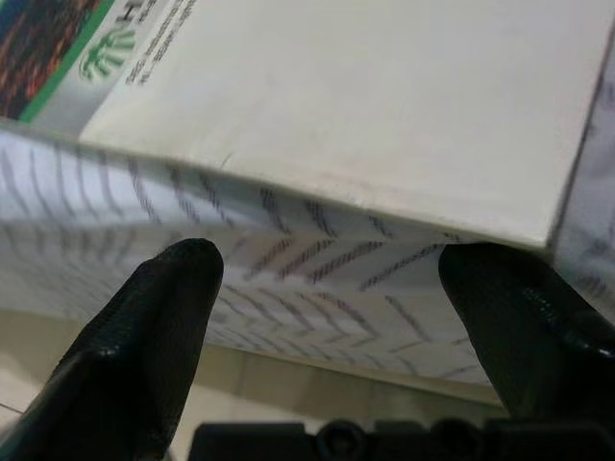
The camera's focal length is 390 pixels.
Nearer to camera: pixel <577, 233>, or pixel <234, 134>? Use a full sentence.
In the comparison between pixel <577, 233> and pixel <234, 134>, the closer to the camera is pixel <577, 233>.
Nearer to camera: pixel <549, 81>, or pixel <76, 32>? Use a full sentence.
In the comparison between pixel <549, 81> and pixel <76, 32>, the closer to the camera is pixel <549, 81>.
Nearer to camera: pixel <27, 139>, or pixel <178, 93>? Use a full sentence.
In the comparison between pixel <27, 139> and pixel <178, 93>, the closer to the camera is pixel <178, 93>.
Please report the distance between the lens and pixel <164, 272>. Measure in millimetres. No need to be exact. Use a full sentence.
From the viewpoint of this photo, pixel <164, 272> is 79 mm away.
